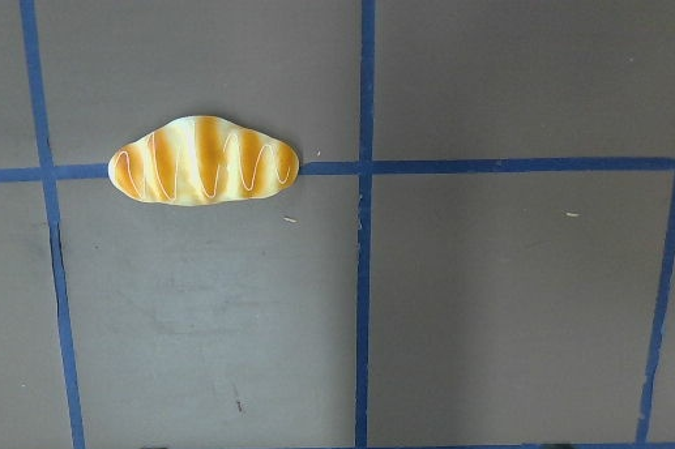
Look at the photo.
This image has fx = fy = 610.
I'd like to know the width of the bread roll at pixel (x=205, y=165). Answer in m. I'd estimate 0.061 m.
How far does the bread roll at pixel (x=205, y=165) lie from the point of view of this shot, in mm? 425 mm from the camera.
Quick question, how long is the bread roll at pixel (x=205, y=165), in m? Estimated 0.135 m.
